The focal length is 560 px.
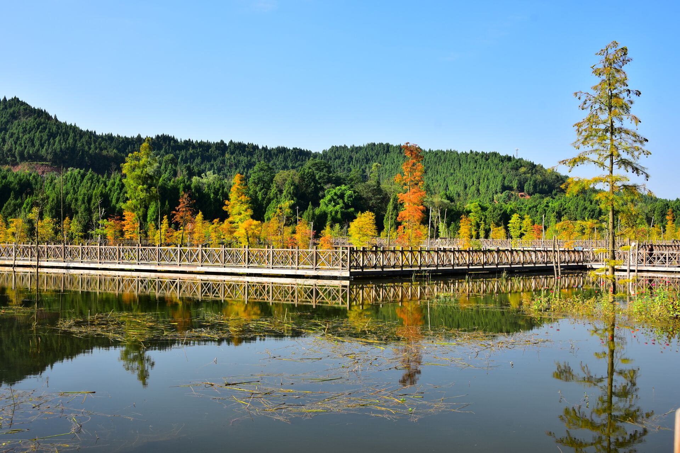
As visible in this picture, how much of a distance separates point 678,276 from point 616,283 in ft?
25.4

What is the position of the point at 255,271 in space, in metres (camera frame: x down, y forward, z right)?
(2.29, 28.72, -4.31)

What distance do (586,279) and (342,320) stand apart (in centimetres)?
1950

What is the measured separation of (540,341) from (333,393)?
586cm

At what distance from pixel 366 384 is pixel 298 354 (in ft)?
7.93

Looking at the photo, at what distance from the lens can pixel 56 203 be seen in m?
65.7

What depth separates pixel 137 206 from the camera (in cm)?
4353

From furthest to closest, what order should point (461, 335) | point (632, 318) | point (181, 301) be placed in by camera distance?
point (181, 301), point (632, 318), point (461, 335)

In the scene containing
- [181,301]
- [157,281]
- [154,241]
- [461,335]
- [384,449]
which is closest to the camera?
[384,449]

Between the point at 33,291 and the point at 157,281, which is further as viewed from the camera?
the point at 157,281

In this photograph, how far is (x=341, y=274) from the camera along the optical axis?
26844 mm

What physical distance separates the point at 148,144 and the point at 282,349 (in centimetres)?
3518

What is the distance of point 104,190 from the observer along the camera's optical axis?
245 feet

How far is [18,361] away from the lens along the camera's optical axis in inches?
383

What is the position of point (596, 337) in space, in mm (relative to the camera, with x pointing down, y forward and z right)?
(2464, 12555, 5696)

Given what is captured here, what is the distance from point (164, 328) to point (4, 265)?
2802 cm

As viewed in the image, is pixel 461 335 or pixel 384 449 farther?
pixel 461 335

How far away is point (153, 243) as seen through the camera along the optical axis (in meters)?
51.1

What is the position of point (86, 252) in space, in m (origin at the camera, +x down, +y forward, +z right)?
(1.59, 34.22, -15.37)

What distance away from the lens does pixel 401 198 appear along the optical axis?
1531 inches

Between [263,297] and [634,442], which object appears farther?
[263,297]

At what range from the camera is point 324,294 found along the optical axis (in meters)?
21.0

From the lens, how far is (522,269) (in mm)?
35812
